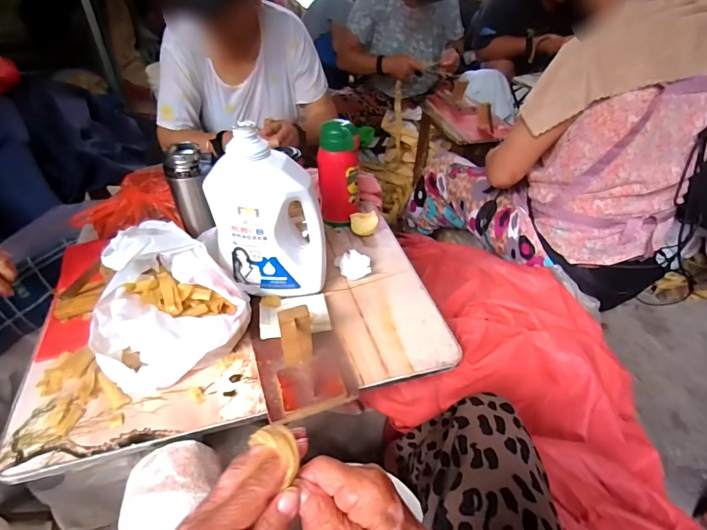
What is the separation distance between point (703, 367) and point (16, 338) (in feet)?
5.382

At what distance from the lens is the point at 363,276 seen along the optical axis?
2.256 feet

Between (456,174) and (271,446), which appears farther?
(456,174)

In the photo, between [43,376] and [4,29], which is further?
[4,29]

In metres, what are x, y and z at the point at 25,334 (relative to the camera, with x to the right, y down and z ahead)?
(-0.626, 0.133, 0.766)

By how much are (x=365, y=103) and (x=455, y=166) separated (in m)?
0.750

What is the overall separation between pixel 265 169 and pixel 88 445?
0.402m

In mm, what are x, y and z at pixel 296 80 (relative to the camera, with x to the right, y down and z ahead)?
(-161, -517, 1123)

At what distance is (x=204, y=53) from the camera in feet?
3.242

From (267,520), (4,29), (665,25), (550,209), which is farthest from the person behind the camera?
(4,29)

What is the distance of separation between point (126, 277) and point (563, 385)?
0.753m

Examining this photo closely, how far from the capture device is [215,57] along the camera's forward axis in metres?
1.003

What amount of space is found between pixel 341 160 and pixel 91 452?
56.9cm

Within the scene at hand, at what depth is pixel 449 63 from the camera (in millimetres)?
1521

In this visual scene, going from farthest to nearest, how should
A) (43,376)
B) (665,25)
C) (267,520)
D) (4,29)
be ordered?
1. (4,29)
2. (665,25)
3. (43,376)
4. (267,520)

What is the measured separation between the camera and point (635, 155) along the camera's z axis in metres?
0.750

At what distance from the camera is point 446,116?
1429 millimetres

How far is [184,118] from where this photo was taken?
3.477 feet

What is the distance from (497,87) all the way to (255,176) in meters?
1.458

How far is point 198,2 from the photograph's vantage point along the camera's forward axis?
0.912 metres

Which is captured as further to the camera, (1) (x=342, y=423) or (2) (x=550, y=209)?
(1) (x=342, y=423)

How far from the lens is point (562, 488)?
57.0cm

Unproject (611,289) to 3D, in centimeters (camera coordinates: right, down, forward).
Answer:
(58.0, 5.6, 90.3)
